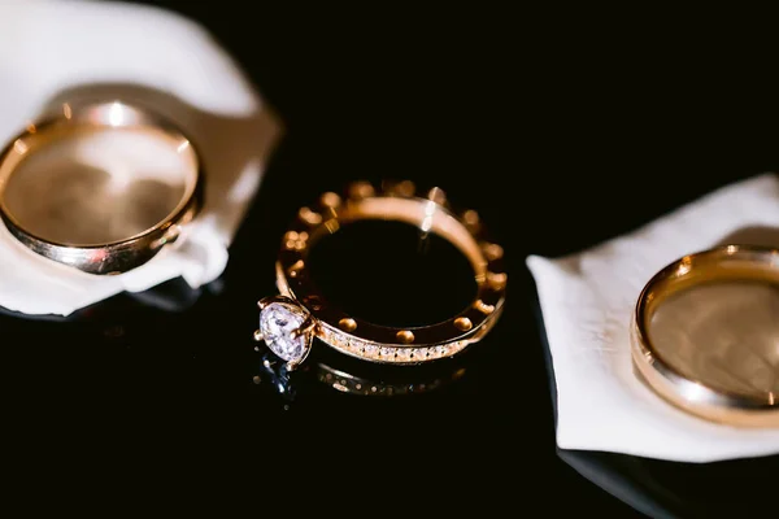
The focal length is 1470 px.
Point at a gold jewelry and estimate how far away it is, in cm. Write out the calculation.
Pixel: (353, 331)
Edges: (260, 305), (501, 256)
Size in the image = √((501 − 260)² + (305 − 256)²) = 246 px
Physical size ≈ 2.3 cm
Depth = focal length × physical size / size in the image = 1470 × 2.3 / 246 = 13.7 cm
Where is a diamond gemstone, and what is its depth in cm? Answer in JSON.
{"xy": [283, 330], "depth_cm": 13.4}
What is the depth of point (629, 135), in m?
0.17
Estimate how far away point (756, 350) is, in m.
0.14
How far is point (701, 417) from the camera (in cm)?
13.2
